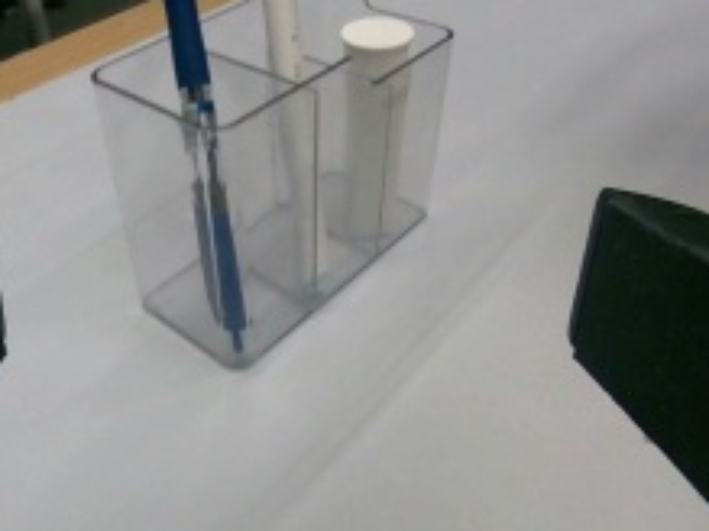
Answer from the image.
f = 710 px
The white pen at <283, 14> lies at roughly 25.9 centimetres from the camera.
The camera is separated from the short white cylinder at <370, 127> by 25.2 centimetres.
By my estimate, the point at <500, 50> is 46.2 centimetres from the camera.
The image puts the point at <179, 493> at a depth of 21.8 centimetres.
